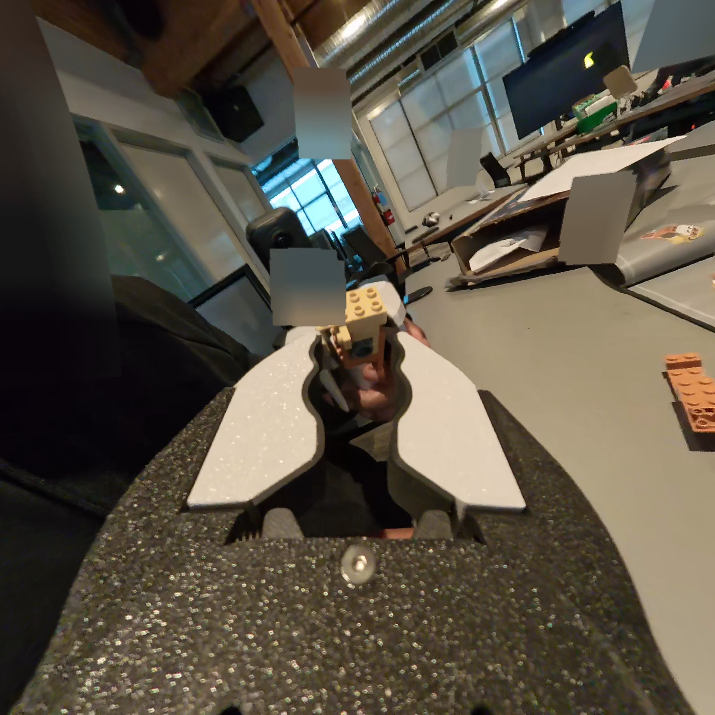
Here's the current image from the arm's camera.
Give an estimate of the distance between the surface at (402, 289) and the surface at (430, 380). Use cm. 87.6
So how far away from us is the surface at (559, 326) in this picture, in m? 0.320
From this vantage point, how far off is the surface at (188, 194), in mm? 2736
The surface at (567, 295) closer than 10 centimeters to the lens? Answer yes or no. No.
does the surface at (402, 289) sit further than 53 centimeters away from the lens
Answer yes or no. Yes.
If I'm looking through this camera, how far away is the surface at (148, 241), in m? 2.194
